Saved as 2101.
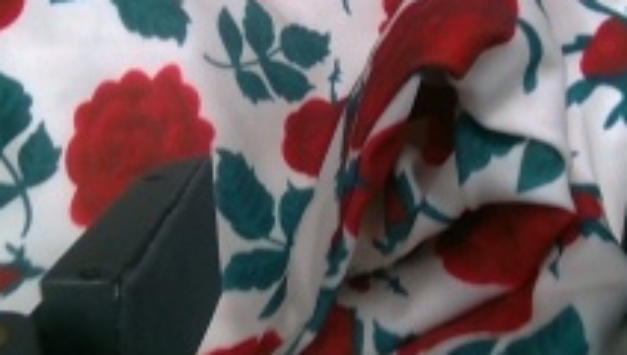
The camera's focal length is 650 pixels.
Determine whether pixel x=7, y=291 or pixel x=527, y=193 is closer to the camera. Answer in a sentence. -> Looking at pixel x=7, y=291 and pixel x=527, y=193, the camera sits closer to pixel x=527, y=193.
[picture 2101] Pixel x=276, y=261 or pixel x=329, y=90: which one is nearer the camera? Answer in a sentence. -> Of pixel x=329, y=90 and pixel x=276, y=261, the one nearer the lens is pixel x=276, y=261.
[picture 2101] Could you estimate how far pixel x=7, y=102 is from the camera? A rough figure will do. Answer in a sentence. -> The depth at pixel x=7, y=102 is 145 millimeters.
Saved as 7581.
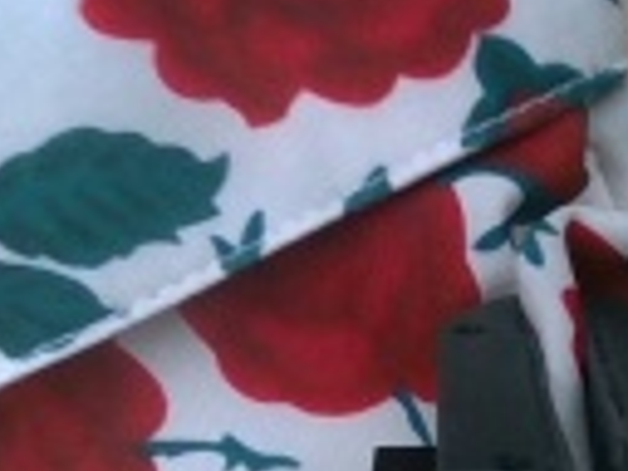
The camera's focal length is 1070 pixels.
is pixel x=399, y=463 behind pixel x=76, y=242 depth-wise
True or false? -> false
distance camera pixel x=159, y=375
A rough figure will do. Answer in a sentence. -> The range from the camera to pixel x=159, y=375 is 100 millimeters.
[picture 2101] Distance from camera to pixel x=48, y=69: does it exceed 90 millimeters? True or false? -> true
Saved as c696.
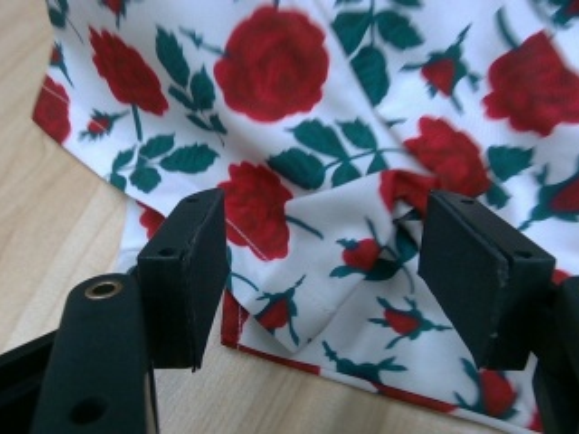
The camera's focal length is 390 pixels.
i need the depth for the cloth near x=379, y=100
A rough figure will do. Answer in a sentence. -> Seen from the camera, the cloth near x=379, y=100 lies at a depth of 146 millimeters.
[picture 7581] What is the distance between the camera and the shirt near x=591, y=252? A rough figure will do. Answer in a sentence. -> The estimated depth of the shirt near x=591, y=252 from the camera is 95 millimeters.
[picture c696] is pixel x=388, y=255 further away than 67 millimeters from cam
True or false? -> true
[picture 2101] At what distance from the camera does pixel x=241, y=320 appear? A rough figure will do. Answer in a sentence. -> The z-distance from the camera to pixel x=241, y=320 is 121 millimeters.
